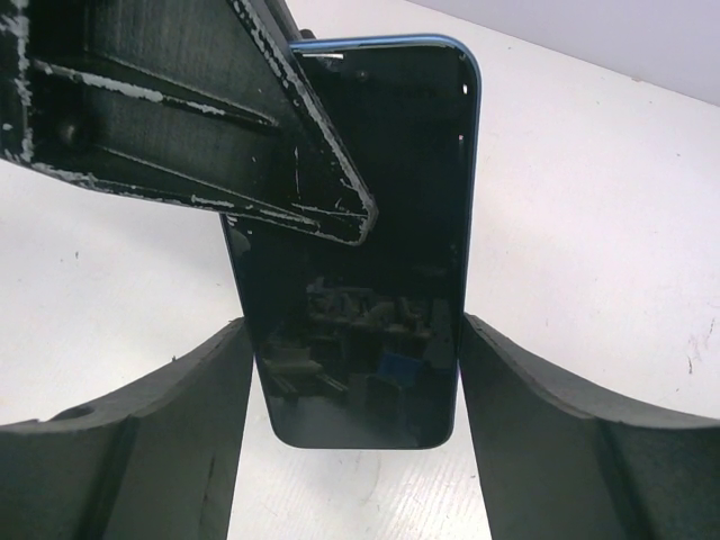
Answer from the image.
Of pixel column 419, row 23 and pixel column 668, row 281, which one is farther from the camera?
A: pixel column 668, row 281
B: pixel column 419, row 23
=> B: pixel column 419, row 23
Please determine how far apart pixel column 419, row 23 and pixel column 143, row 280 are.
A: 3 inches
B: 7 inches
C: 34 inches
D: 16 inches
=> D: 16 inches
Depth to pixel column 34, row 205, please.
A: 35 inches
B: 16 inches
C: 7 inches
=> B: 16 inches
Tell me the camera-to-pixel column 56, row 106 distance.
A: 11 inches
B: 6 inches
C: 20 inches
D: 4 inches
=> D: 4 inches
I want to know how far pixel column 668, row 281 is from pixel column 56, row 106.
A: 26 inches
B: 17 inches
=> B: 17 inches
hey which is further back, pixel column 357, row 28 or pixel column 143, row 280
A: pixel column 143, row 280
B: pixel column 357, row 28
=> B: pixel column 357, row 28
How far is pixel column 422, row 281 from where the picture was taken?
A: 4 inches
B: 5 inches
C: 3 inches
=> B: 5 inches
